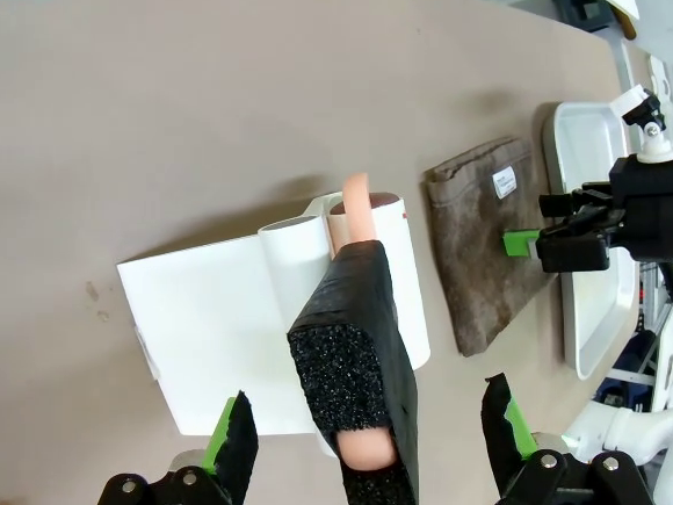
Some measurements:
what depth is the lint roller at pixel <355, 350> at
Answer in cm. around 10.0 cm
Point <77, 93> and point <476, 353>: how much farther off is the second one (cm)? around 17.7 cm
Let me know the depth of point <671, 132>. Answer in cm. around 145.9 cm
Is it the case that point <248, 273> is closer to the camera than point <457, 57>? yes
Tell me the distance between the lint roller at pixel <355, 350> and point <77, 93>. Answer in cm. around 19.1 cm
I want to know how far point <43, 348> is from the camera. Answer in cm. around 17.3 cm
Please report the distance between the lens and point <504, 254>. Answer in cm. around 37.3 cm
